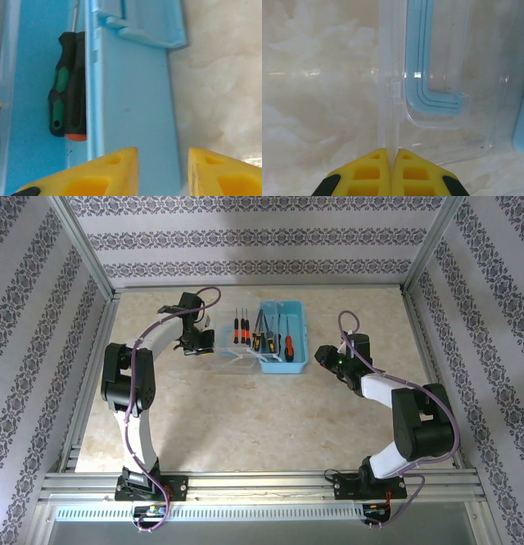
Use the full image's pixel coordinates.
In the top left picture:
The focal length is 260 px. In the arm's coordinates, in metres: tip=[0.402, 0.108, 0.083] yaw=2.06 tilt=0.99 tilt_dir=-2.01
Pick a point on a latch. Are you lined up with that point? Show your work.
Latch: pixel (142, 10)
Going straight down, the gripper lands at: (248, 152)
Offset right in the image ≈ -0.047 m
Offset up in the image ≈ 0.090 m
Image right, in the arm's axes = (cos(yaw), sin(yaw)) = (cos(2.06), sin(2.06)) = (-0.470, 0.883)
Image up, in the arm's axes = (-sin(yaw), cos(yaw)) = (-0.883, -0.470)
Move = offset right * image right + offset up * image up = -0.047 * (-0.470, 0.883) + 0.090 * (-0.883, -0.470) = (-0.057, -0.084) m
Target = tip + move = (0.402, 0.108) + (-0.057, -0.084) = (0.345, 0.024) m
Distance to move = sqrt((-0.057)^2 + (-0.084)^2) = 0.102 m
Lined up (within 0.02 m)? 0.102 >= 0.02, so no
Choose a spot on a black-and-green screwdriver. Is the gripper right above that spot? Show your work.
Black-and-green screwdriver: pixel (59, 93)
Going straight down, the gripper lands at: (248, 152)
Offset right in the image ≈ -0.152 m
Offset up in the image ≈ 0.046 m
Image right, in the arm's axes = (cos(yaw), sin(yaw)) = (cos(2.06), sin(2.06)) = (-0.470, 0.883)
Image up, in the arm's axes = (-sin(yaw), cos(yaw)) = (-0.883, -0.470)
Move = offset right * image right + offset up * image up = -0.152 * (-0.470, 0.883) + 0.046 * (-0.883, -0.470) = (0.031, -0.156) m
Target = tip + move = (0.402, 0.108) + (0.031, -0.156) = (0.433, -0.048) m
Distance to move = sqrt(0.031^2 + (-0.156)^2) = 0.159 m
Lined up (within 0.02 m)? 0.159 >= 0.02, so no
